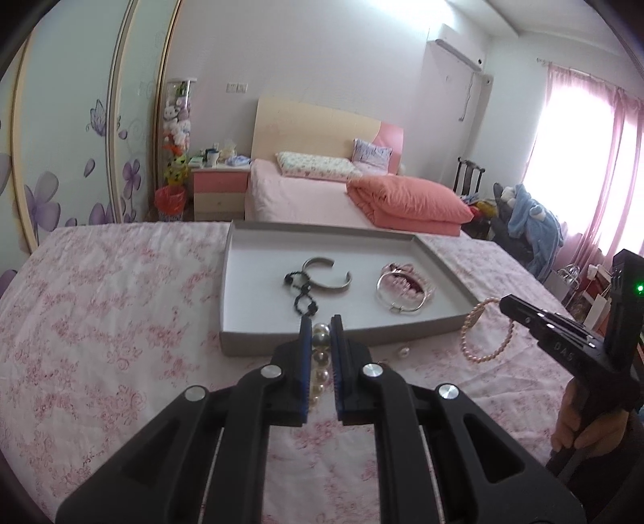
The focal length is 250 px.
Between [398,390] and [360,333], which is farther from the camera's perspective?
[360,333]

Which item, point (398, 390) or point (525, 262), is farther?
point (525, 262)

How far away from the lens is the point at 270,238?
0.366 metres

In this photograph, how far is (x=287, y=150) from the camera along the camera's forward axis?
2016 millimetres

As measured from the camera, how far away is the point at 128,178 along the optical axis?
1199mm

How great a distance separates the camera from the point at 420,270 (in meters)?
0.399

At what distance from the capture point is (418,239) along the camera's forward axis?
0.432 m

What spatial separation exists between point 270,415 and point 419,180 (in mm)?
1618

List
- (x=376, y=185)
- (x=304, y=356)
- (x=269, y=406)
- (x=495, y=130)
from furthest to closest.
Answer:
(x=495, y=130) → (x=376, y=185) → (x=304, y=356) → (x=269, y=406)

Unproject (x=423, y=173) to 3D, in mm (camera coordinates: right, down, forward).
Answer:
(1236, -1078, 2673)

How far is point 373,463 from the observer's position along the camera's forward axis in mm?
142

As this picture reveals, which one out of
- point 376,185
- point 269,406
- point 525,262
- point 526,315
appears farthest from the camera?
point 525,262

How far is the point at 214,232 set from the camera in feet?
1.232

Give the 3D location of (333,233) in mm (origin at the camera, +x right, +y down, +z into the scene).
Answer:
(21, -47, 399)

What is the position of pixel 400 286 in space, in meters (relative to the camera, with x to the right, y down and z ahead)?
(0.109, 0.032, 0.325)

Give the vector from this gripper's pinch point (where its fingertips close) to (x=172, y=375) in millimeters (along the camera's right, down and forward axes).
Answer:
(-128, 62, 39)

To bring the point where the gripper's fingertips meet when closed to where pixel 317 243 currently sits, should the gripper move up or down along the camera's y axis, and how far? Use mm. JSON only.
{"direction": "up", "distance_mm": 65}

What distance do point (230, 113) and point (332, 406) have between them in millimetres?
2227

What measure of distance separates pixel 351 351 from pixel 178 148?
2.110 meters

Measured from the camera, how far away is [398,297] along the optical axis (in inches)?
12.81

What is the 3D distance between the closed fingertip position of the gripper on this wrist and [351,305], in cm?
17.0

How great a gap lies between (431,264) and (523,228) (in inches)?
73.66

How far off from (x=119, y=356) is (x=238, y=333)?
5.04 inches

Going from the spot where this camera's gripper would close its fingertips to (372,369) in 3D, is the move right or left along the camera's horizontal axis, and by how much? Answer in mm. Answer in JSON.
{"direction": "right", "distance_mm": 17}

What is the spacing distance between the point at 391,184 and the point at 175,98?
68.50 inches

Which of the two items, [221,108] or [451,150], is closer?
[221,108]

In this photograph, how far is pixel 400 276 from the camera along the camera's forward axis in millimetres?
340
